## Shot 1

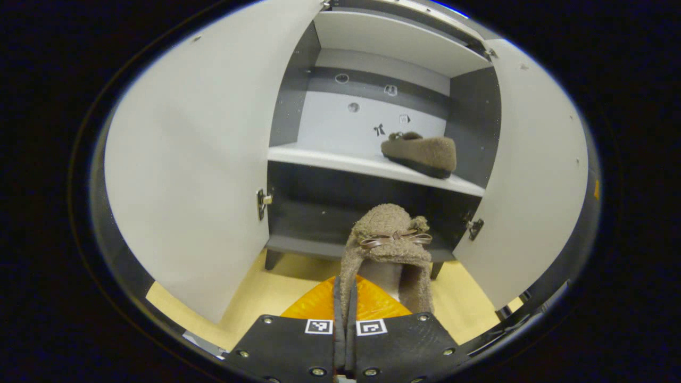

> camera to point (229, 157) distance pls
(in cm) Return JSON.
{"result_cm": 18.1}
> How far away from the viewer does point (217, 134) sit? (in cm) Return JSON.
{"result_cm": 14.5}
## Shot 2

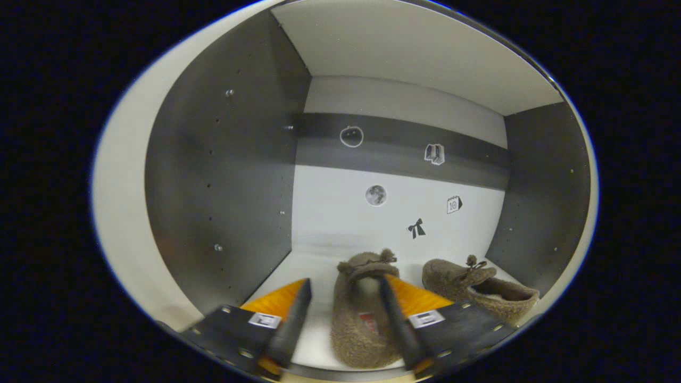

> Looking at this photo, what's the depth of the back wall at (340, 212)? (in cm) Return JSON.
{"result_cm": 32.6}
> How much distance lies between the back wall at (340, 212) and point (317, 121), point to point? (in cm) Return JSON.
{"result_cm": 21.0}
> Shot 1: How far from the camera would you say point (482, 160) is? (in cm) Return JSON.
{"result_cm": 32.6}
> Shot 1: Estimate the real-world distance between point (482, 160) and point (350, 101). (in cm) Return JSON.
{"result_cm": 44.0}
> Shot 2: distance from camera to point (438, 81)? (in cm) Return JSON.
{"result_cm": 23.4}
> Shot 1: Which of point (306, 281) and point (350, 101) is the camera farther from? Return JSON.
{"result": "point (350, 101)"}
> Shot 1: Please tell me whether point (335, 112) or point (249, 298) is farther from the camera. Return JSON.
{"result": "point (335, 112)"}
